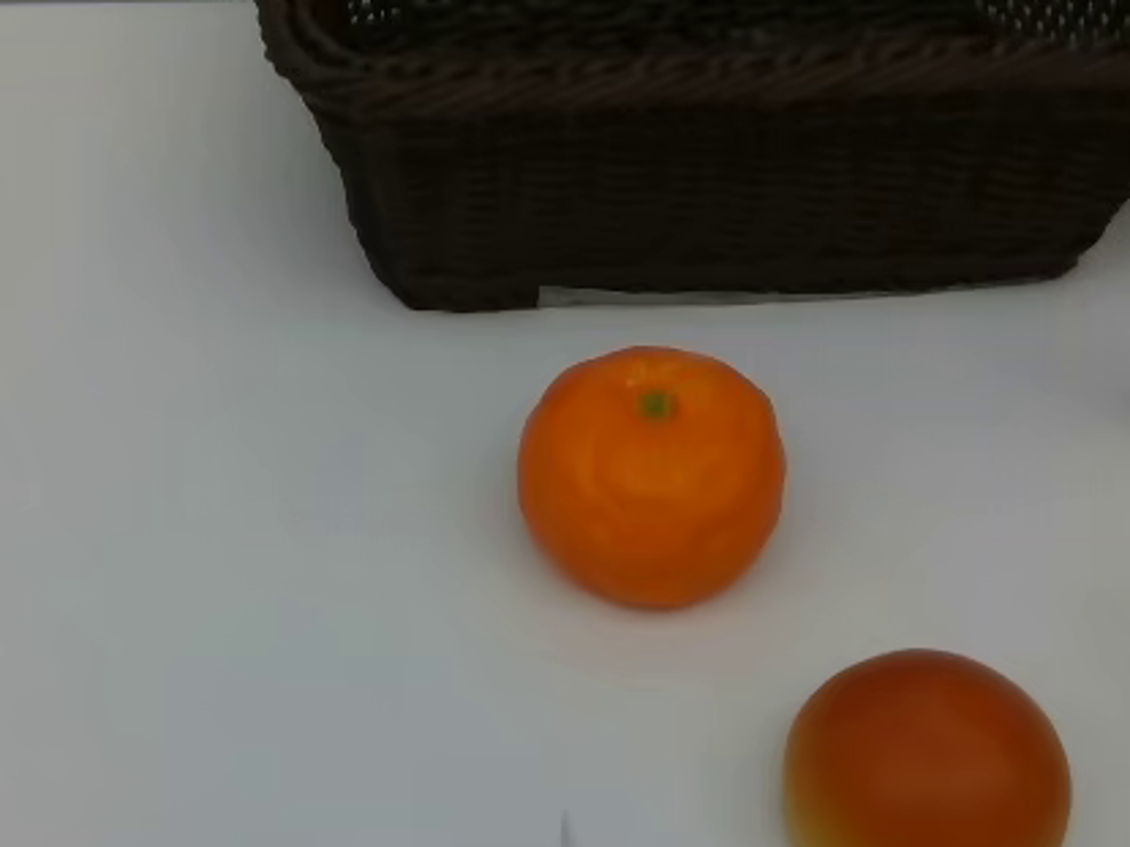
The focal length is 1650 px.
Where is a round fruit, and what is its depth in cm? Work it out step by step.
Location: (649, 450)
Endpoints: (521, 455), (779, 498)
Apparent size = sqrt((779 - 521)^2 + (498 - 455)^2) = 262 px
Real size: about 6.7 cm
Depth = focal length * real size / apparent size = 1650 * 6.7 / 262 = 42.2 cm
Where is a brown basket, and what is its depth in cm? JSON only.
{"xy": [581, 123], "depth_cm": 44.0}
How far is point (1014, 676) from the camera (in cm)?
42.5
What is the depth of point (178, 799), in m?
0.398
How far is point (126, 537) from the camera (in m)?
0.447
